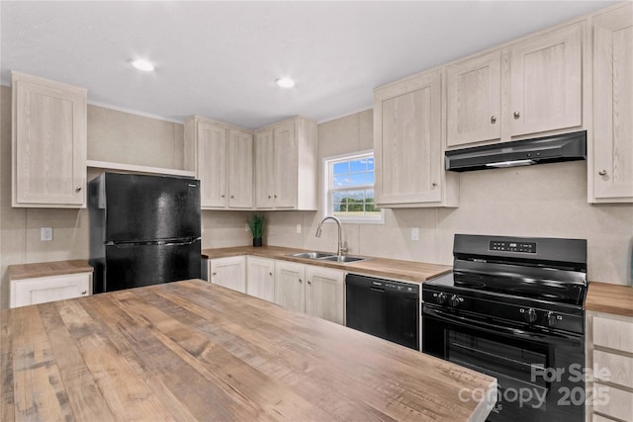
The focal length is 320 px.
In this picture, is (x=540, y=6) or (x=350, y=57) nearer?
(x=540, y=6)

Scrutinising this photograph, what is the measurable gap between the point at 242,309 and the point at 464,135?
1915 mm

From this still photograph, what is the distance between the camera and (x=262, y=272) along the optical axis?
3486mm

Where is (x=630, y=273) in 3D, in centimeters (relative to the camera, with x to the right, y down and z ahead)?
(185, 37, 186)

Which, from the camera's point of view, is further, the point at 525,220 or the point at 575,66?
the point at 525,220

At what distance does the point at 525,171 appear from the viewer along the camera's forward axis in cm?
226

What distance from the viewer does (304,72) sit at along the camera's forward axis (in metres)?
2.52

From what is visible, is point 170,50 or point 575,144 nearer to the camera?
point 575,144

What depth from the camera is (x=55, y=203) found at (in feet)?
8.68

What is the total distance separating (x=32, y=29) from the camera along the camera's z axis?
1.93 metres

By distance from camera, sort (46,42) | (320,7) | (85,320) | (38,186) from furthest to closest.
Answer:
(38,186) → (46,42) → (320,7) → (85,320)

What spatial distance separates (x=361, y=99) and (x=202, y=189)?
2007 mm

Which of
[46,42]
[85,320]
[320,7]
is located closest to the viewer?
[85,320]

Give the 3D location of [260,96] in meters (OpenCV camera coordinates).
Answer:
(-0.54, -1.10, 3.03)

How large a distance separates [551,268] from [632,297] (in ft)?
1.44

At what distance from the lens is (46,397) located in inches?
27.2

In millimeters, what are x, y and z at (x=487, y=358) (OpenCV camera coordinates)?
(975, 842, 1802)

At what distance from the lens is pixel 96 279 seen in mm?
2689

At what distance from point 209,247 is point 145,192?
139 centimetres

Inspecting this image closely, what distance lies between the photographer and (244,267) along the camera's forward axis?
12.0 ft

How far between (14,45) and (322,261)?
8.96ft

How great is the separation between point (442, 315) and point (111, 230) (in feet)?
8.51

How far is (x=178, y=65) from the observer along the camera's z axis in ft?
7.89
